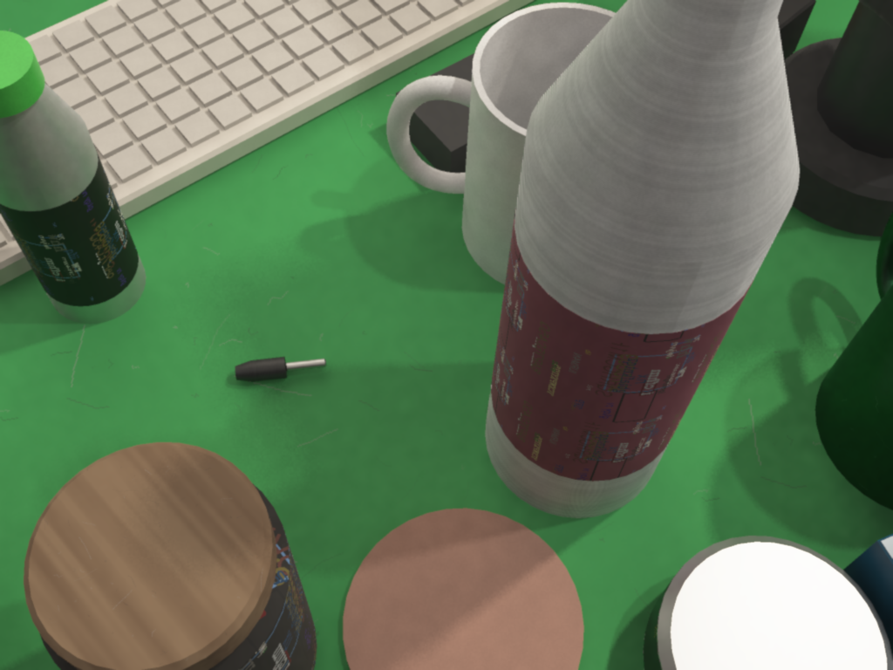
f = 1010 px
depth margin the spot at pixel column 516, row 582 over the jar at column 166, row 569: 12.2 cm
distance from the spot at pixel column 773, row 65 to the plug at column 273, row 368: 26.7 cm
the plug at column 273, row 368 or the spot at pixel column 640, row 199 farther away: the plug at column 273, row 368
